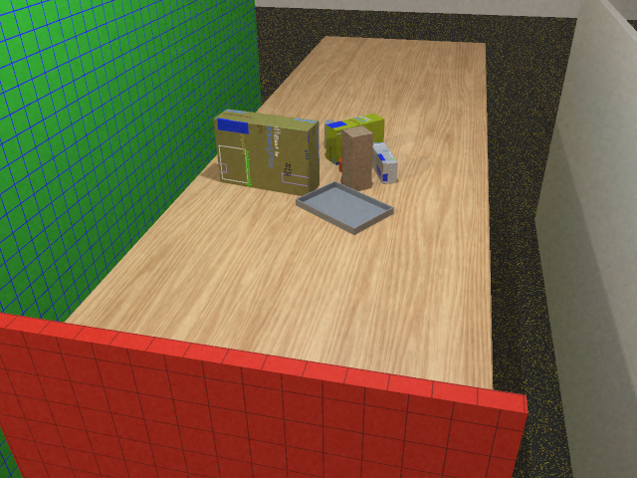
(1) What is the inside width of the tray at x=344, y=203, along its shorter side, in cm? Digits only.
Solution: 8.9
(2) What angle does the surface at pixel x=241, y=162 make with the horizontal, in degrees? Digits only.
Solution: 90
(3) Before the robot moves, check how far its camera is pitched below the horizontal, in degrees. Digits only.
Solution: 32
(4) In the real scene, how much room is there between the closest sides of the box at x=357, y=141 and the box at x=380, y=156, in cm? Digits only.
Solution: 2.5
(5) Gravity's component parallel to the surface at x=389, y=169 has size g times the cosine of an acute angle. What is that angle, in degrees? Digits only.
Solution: 0
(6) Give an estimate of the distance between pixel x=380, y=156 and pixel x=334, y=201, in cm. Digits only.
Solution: 13.1
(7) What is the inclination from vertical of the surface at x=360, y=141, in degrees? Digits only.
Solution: 1
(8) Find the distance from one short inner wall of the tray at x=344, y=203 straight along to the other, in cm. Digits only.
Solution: 13.0
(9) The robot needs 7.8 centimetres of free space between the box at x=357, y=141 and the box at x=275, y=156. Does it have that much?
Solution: No
